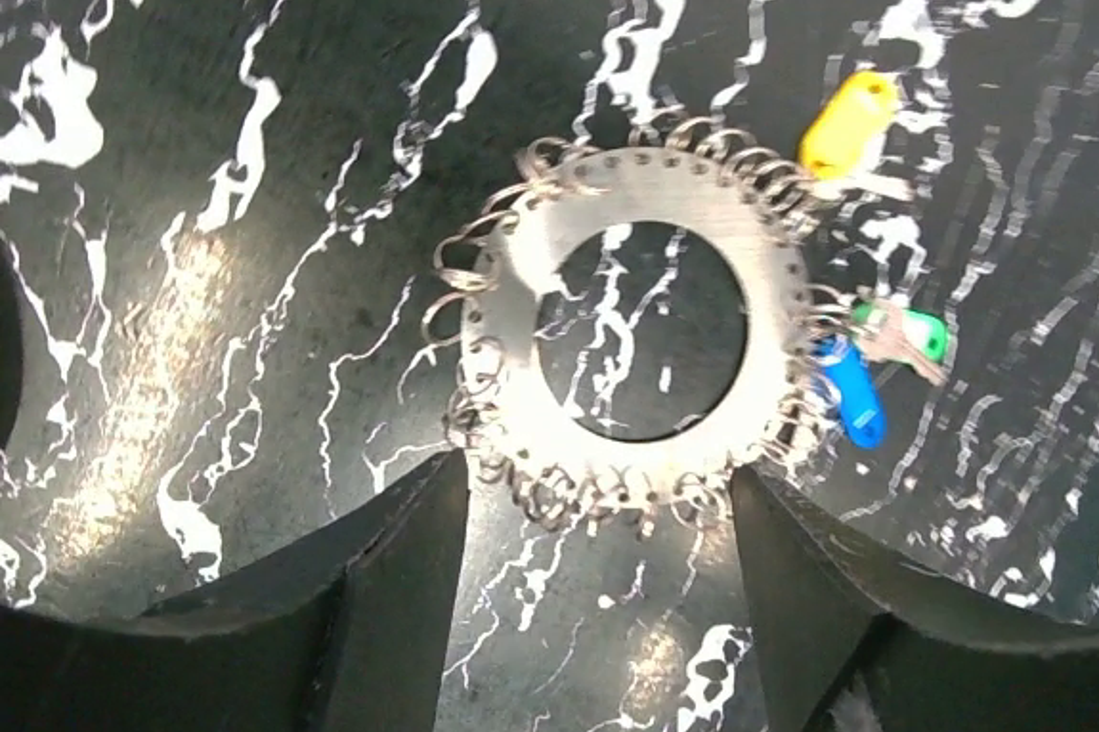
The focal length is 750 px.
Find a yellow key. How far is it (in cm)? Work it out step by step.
Pixel: (864, 104)
Edge pixels: (812, 173), (887, 76)
Size in pixels = √((887 − 812)² + (173 − 76)²) = 123 px
True size ≈ 5.0 cm
Distance from the camera = focal length × true size / size in pixels = 750 × 5.0 / 123 = 30.5 cm
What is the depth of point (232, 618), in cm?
6.9
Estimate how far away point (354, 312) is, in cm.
26.2
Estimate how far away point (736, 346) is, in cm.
30.3
